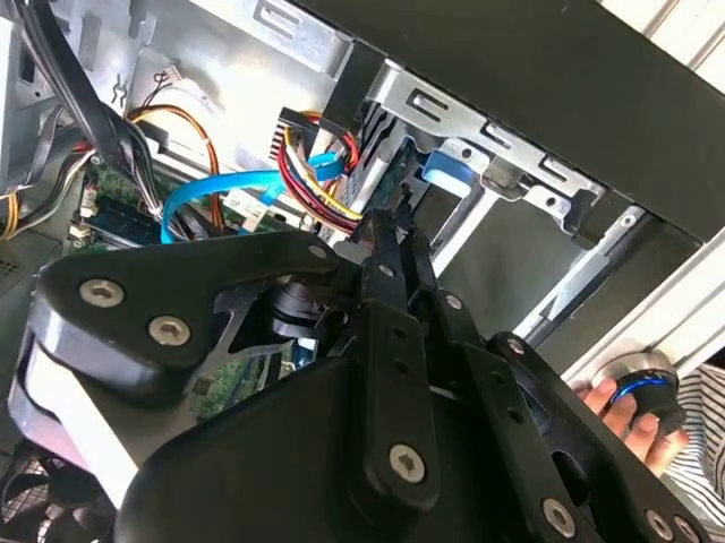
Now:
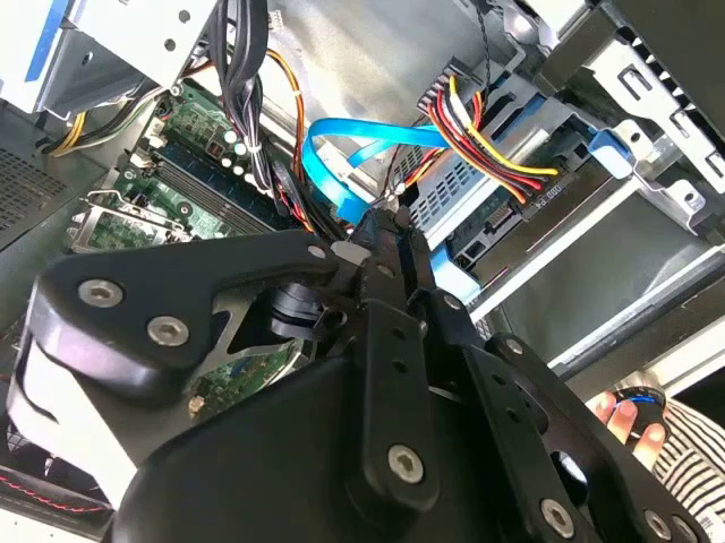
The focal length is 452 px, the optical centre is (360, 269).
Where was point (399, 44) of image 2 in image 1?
[298, 72]
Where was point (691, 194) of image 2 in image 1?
[552, 198]
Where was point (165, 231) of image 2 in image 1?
hidden
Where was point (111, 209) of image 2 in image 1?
hidden
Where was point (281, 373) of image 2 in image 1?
hidden
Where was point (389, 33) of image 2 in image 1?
[285, 63]
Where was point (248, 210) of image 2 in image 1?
hidden
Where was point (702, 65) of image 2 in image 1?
[484, 77]
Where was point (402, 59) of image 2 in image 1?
[306, 86]
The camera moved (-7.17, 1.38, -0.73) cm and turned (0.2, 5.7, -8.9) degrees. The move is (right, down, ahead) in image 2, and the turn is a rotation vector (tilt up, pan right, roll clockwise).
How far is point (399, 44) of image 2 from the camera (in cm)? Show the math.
Same point in image 1: (298, 72)
Lens distortion: small
With the camera's turn undone = (298, 72) rotated by (-0.2, -5.7, 8.9) degrees = (284, 60)
Disparity in x = 284 - 399 = -115 px
Pixels from centre = 284 - 360 = -76 px
Depth = (focal length * move right - pixels from centre * move ahead) / disparity = (452 * (-7.17) - (-76) * (-0.73)) / (-115) = (-3240.84 - 55.48) / (-115) = -3296.32 / (-115) = 28.7 cm
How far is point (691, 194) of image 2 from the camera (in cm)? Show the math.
Same point in image 1: (552, 198)
Lens distortion: small
With the camera's turn undone = (552, 198) rotated by (-0.2, -5.7, 8.9) degrees = (509, 228)
Disparity in x = 509 - 691 = -182 px
Pixels from centre = 509 - 360 = 149 px
Depth = (focal length * move right - pixels from centre * move ahead) / disparity = (452 * (-7.17) - 149 * (-0.73)) / (-182) = (-3240.84 - (-108.77)) / (-182) = -3132.07 / (-182) = 17.2 cm
